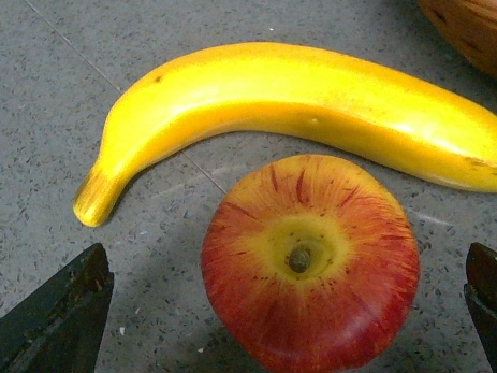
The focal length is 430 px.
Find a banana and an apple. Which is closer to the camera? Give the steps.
Banana: pixel (346, 102), depth ≈ 17.6 cm
Apple: pixel (310, 255), depth ≈ 12.7 cm
Compare the depths: 12.7 < 17.6
Closer: apple
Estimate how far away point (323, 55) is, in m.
0.19
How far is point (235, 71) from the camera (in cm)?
18.6
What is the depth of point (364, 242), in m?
0.12
